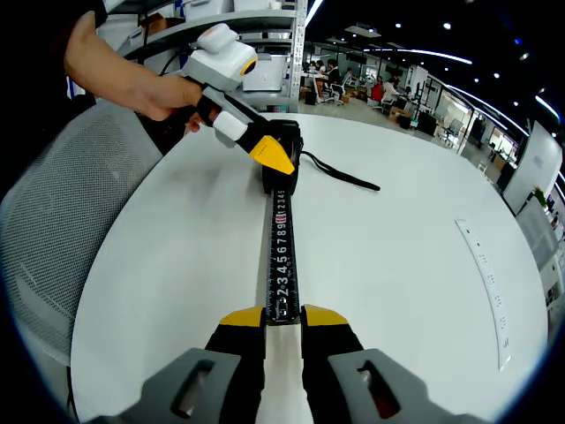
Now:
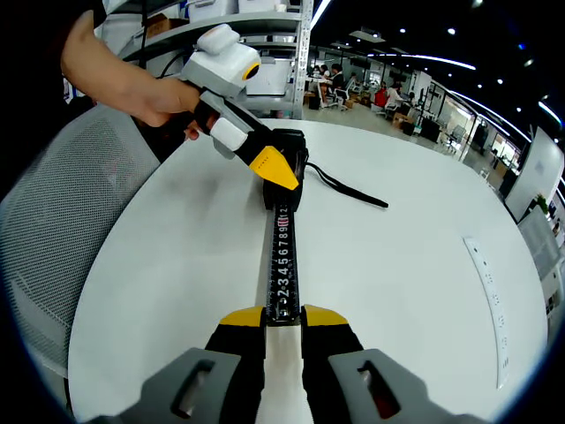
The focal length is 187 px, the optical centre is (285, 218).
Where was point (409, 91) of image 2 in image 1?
[405, 85]
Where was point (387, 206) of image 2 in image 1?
[379, 189]
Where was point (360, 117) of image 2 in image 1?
[357, 111]
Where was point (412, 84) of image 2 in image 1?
[409, 78]
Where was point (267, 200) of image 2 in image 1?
[265, 184]
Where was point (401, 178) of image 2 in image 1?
[393, 166]
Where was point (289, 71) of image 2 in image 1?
[284, 67]
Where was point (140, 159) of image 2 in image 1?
[143, 153]
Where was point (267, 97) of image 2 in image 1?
[264, 93]
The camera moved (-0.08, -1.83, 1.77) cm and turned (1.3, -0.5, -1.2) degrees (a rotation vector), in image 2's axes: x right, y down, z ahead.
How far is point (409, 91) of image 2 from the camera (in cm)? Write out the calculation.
Same point in image 1: (405, 85)
Lens distortion: too large to triangulate
Depth by eye ~ 375.7 cm
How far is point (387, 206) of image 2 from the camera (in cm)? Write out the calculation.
Same point in image 1: (379, 189)
Lens distortion: too large to triangulate
Depth by eye ~ 23.9 cm
